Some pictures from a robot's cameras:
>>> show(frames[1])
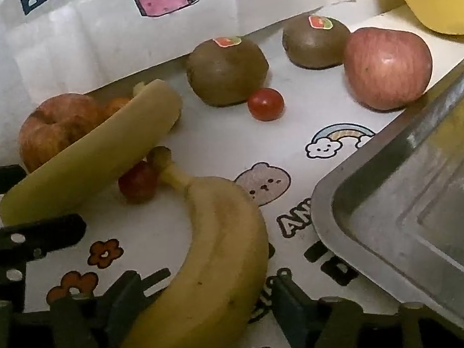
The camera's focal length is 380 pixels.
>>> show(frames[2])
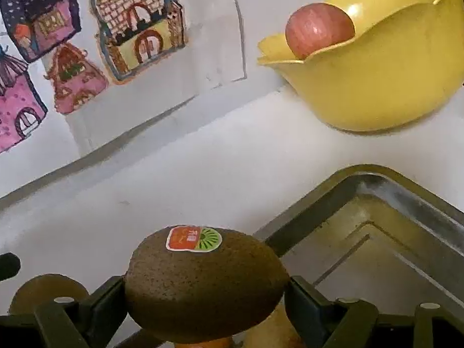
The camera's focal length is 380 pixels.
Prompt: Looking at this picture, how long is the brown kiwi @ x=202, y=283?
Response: 2.0 inches.

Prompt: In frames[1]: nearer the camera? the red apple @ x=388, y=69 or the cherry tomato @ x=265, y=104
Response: The red apple.

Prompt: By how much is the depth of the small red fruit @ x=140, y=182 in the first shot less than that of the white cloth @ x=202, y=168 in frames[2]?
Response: 4.4 inches.

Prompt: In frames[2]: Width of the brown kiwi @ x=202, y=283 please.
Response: 1.4 inches.

